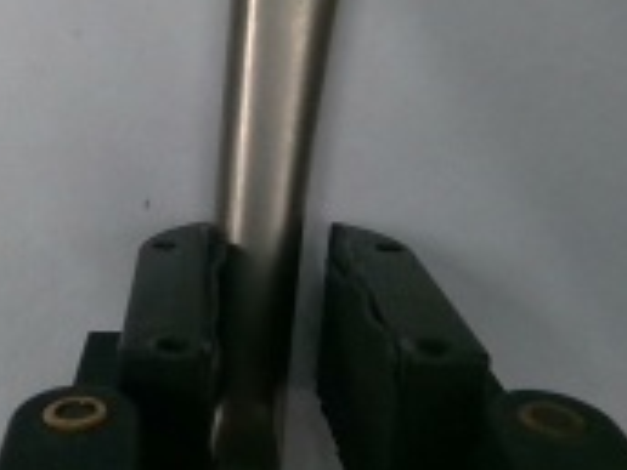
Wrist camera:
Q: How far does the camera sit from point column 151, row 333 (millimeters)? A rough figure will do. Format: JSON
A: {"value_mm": 69}
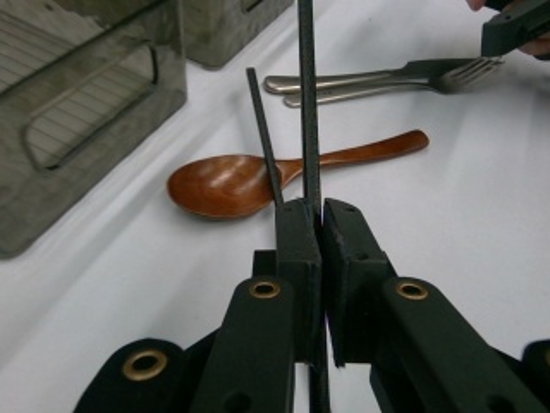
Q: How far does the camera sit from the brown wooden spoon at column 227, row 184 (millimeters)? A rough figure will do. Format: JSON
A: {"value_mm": 203}
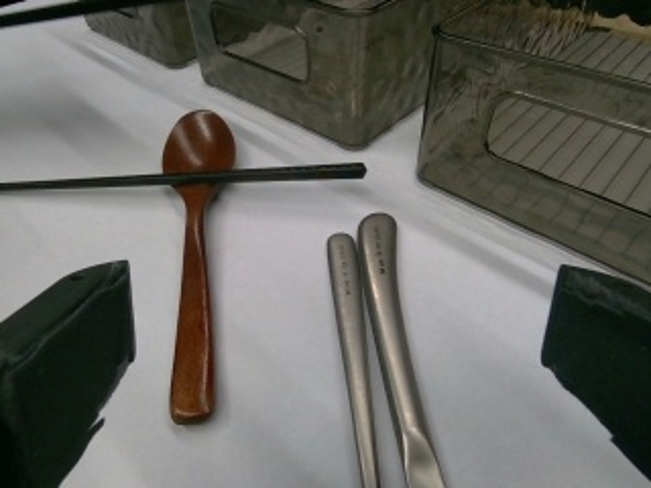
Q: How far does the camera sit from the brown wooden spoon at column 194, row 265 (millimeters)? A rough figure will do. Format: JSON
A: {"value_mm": 189}
